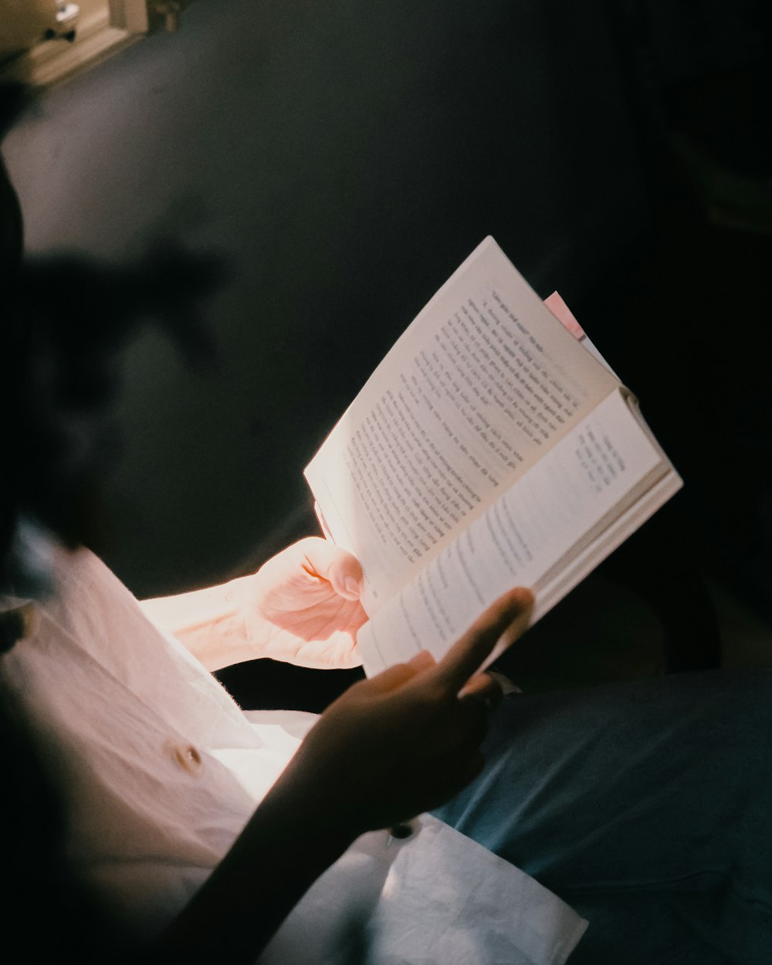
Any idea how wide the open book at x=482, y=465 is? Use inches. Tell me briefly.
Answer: From the image, the width of the open book at x=482, y=465 is estimated at 8.7 inches.
